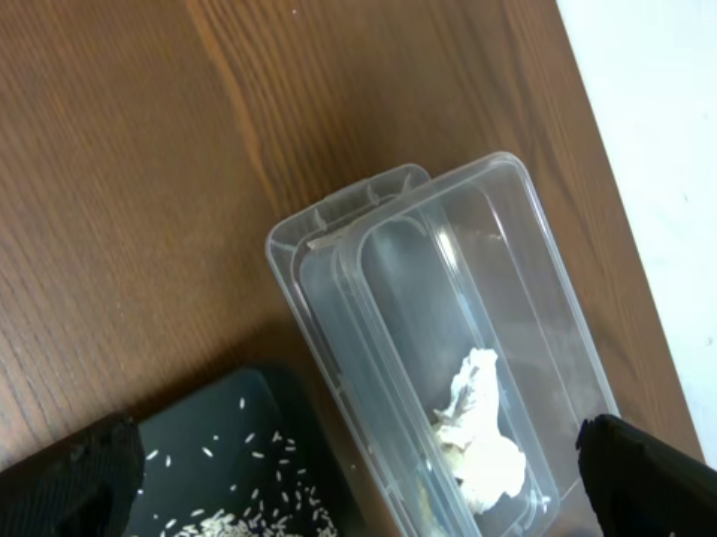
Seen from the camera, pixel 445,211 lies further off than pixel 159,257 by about 0.064m.
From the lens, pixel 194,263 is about 0.299m away.
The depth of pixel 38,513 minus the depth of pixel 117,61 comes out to -0.217m.
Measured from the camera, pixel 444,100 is 0.400m away.
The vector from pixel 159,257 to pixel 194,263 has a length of 0.021m.
